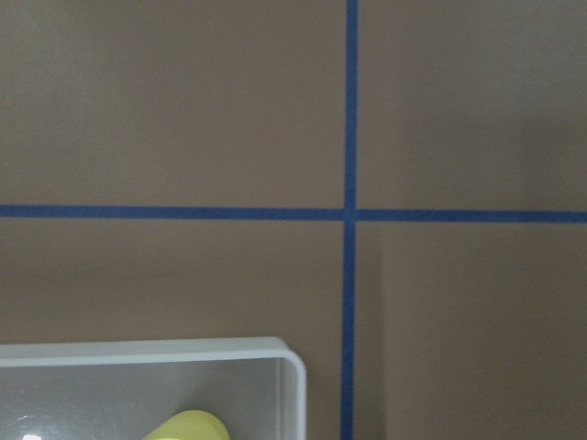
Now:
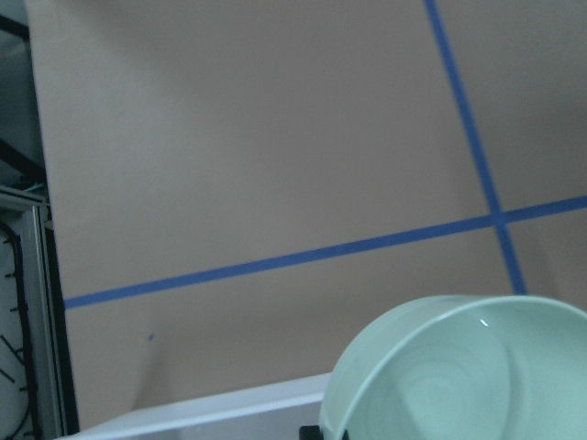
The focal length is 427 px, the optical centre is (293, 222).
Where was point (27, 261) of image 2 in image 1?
out of view
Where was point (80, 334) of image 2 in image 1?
out of view
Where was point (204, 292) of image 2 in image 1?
out of view
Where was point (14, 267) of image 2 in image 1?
out of view
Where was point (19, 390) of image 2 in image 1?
out of view
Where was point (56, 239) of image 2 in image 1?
out of view
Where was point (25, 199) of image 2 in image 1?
out of view
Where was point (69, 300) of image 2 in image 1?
out of view
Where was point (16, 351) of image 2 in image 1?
out of view
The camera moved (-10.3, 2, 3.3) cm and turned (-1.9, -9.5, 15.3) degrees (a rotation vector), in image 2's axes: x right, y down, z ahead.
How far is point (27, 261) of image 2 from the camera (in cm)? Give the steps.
Match in image 1: out of view, so can't triangulate
Depth by eye ≈ 119.8 cm
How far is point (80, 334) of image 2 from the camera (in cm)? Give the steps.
Match in image 1: out of view, so can't triangulate
Depth by eye ≈ 39.0 cm
